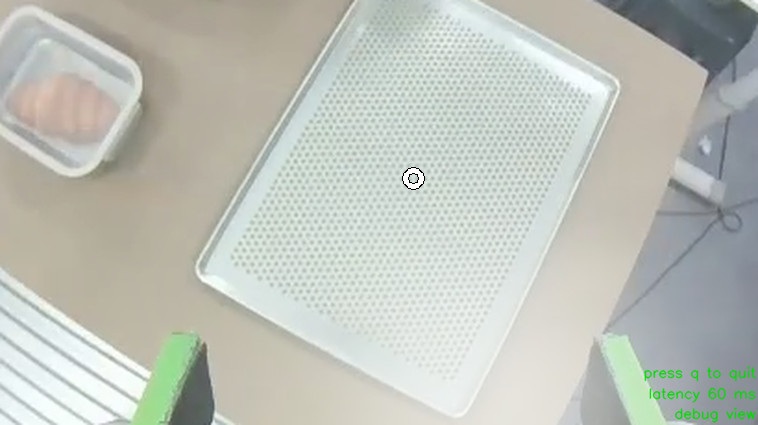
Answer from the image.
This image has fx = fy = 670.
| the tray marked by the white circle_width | 306mm |
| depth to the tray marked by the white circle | 688mm |
